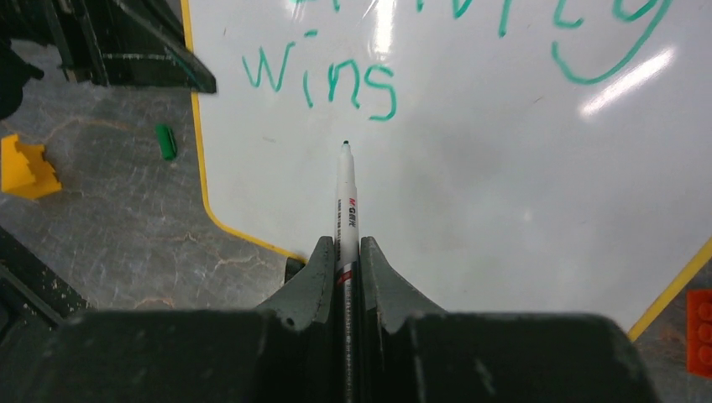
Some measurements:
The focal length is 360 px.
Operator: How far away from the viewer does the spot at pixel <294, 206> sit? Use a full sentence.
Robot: From the lens, the spot at pixel <294, 206> is about 29.0 cm away.
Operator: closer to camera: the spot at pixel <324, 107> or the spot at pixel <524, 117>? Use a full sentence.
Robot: Of the spot at pixel <524, 117> and the spot at pixel <324, 107>, the one nearer the lens is the spot at pixel <524, 117>.
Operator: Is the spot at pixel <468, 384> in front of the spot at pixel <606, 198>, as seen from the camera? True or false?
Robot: true
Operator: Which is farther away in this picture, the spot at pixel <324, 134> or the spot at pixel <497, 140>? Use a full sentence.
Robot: Looking at the spot at pixel <324, 134> and the spot at pixel <497, 140>, the one further back is the spot at pixel <324, 134>.
